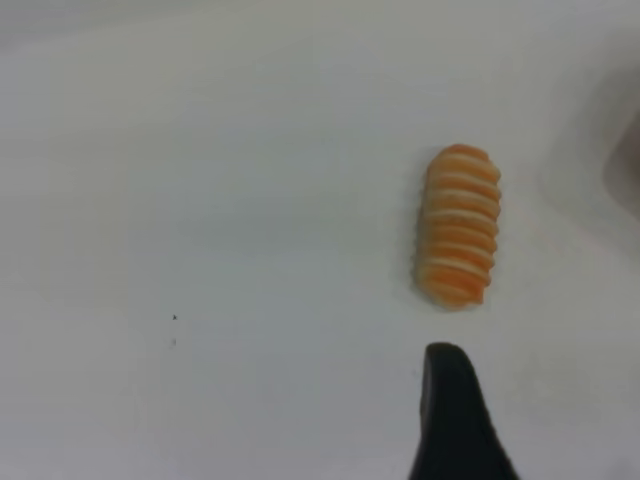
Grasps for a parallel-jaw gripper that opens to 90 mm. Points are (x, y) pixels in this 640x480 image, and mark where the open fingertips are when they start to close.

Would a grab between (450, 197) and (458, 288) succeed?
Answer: No

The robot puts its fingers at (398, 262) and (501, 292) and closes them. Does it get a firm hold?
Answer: No

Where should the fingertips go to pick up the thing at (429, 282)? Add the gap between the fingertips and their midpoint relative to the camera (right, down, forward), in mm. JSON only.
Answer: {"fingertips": [[407, 219], [504, 236]], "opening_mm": 83, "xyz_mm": [111, -17, 526]}

